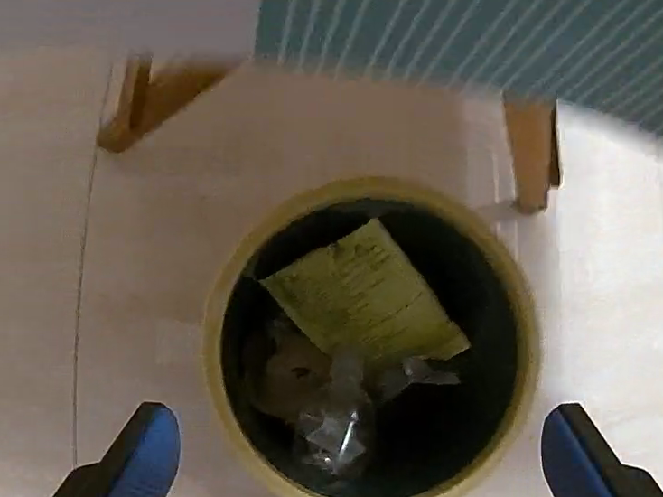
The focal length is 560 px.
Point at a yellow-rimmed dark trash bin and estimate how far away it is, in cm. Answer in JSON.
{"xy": [438, 436], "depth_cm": 45.2}
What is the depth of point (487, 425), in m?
0.403
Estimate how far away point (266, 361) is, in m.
0.489
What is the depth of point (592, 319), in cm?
67.0
